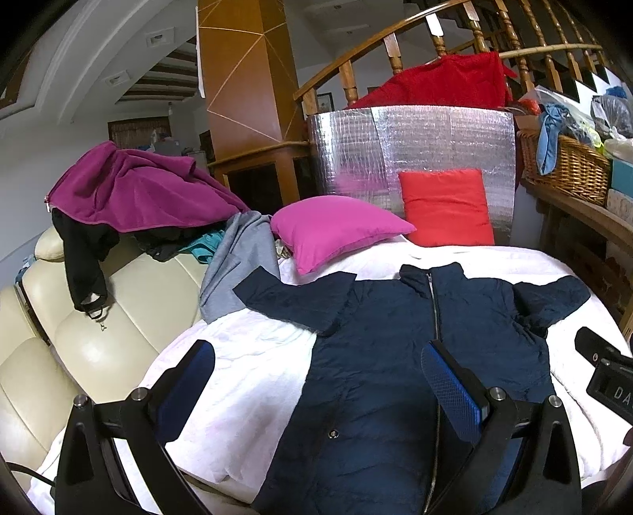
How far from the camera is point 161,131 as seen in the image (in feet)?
10.624

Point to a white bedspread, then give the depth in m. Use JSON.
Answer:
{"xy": [245, 356], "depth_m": 0.496}

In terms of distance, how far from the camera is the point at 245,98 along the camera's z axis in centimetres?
83.8

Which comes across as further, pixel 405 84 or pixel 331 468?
pixel 405 84

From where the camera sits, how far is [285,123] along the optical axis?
0.930 metres

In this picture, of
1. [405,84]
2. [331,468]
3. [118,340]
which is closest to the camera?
[331,468]

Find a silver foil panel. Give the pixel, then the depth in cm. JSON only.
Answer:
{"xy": [415, 142], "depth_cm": 93.3}

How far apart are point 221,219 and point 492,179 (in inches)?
46.56

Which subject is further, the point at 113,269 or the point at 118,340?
the point at 113,269

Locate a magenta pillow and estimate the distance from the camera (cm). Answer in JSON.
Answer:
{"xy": [336, 233], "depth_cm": 67.9}

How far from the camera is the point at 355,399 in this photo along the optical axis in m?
0.346

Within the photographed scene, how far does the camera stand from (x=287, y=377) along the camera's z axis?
422 millimetres

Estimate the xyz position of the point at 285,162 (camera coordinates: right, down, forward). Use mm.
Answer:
(-131, -463, 954)

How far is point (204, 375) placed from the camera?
0.309ft

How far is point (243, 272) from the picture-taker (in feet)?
2.384

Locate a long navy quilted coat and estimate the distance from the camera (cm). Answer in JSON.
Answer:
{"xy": [379, 356], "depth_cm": 42.1}

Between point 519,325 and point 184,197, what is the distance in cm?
91.2

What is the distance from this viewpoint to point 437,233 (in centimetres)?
86.6

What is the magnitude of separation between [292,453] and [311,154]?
1.175 meters

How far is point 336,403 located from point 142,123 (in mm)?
4830

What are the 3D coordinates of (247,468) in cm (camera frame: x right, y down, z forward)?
(-10.3, 29.6, 26.9)

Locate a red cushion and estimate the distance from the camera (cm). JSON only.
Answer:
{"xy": [447, 206], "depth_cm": 88.7}

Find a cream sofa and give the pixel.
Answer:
[98, 328]
